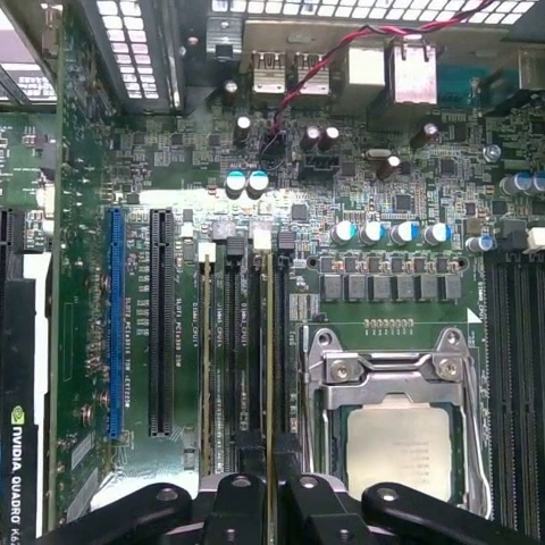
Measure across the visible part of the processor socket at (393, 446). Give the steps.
Physical size ≈ 4.3 cm
Endpoints: (346, 446), (451, 447)
Size in the image = √((451 − 346)² + (447 − 446)²) = 105 px
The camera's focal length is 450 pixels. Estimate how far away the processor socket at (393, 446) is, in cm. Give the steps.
Depth = focal length × physical size ÷ size in the image = 450 × 4.3 ÷ 105 = 18.4 cm
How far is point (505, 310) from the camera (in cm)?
19.4
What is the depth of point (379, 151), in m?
0.193
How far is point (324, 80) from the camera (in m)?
0.180
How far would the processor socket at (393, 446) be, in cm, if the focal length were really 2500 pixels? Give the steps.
Depth = focal length × physical size ÷ size in the image = 2500 × 4.3 ÷ 105 = 102.4 cm
